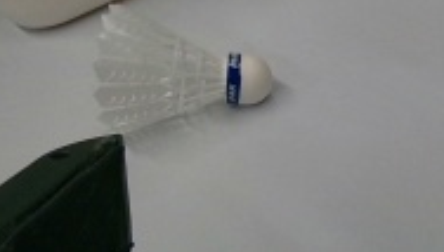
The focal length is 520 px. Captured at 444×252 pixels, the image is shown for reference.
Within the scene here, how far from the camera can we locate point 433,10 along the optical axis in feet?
0.96

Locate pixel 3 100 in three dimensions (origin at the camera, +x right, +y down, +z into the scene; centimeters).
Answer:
(-12.2, -1.5, 32.7)

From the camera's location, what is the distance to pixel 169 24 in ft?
1.15

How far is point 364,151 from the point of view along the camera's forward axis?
0.721 ft

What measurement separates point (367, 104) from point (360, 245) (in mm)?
82

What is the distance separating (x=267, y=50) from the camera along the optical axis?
0.986 feet

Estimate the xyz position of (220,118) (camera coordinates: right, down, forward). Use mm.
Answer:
(1, -4, 263)

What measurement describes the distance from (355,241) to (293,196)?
0.114ft

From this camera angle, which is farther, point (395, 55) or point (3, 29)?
point (3, 29)

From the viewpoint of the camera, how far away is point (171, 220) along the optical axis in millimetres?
221

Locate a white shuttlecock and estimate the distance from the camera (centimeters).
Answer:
(178, 78), 24.9 centimeters

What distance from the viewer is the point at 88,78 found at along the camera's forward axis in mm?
321

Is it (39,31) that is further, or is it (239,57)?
(39,31)

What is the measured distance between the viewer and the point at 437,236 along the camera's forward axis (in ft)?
0.58

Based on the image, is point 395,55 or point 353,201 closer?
point 353,201

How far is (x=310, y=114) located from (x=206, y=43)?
100mm

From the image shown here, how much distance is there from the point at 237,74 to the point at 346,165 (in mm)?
72

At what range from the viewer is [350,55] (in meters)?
0.28
